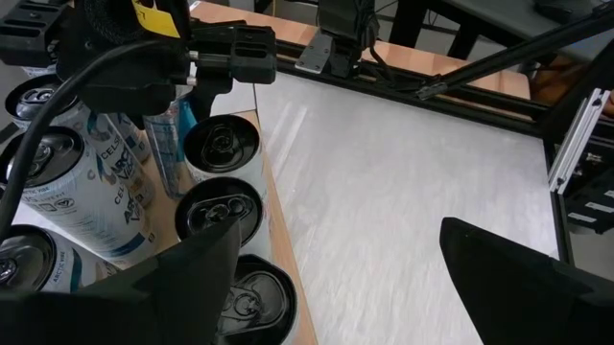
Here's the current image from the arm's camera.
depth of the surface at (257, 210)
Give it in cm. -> 19.6 cm.
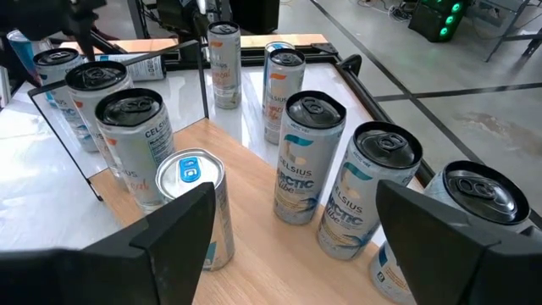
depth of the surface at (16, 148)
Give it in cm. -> 45.4 cm.
